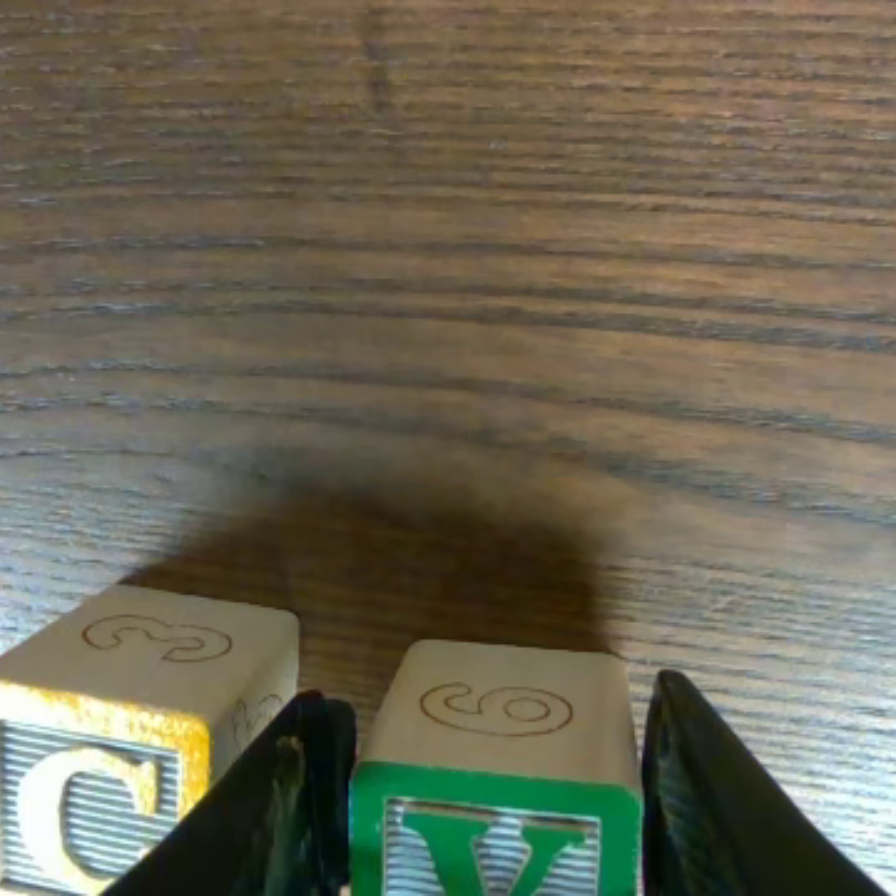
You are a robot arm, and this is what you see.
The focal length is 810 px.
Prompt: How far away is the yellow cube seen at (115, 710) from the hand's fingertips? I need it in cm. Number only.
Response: 3.9

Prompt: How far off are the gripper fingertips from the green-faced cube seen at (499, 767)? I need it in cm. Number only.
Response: 1.8

